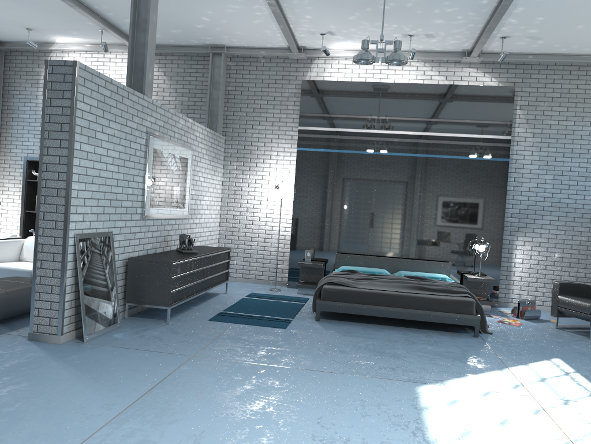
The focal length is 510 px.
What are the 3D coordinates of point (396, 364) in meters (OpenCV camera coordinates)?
(0.92, 1.29, 4.64)

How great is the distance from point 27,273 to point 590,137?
8358mm

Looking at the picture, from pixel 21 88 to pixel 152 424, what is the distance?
856 cm

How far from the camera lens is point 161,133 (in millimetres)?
6314

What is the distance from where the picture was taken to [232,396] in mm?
3583

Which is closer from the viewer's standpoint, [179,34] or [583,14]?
[583,14]

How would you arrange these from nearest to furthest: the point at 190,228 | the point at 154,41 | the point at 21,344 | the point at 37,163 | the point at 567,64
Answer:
the point at 21,344, the point at 154,41, the point at 190,228, the point at 567,64, the point at 37,163

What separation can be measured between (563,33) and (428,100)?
6.75 ft

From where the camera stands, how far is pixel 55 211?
4536 millimetres

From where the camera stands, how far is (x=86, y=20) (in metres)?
7.88

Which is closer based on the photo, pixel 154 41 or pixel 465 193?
pixel 154 41

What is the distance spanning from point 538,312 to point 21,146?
927cm

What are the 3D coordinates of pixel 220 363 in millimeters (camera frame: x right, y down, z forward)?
(-633, 1191, 4302)

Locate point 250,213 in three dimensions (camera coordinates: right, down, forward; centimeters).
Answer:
(-79, -16, 888)

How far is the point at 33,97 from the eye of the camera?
31.1 ft

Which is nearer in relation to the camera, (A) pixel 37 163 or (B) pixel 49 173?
(B) pixel 49 173

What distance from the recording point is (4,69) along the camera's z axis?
9.56 m

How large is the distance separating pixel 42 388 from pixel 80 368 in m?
0.45

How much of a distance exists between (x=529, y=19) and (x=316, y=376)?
5.42 m

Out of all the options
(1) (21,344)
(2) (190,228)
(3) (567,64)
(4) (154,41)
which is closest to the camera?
(1) (21,344)

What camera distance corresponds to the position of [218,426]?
309 cm

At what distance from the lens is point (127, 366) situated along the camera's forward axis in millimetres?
4074

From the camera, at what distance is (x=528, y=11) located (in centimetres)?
639
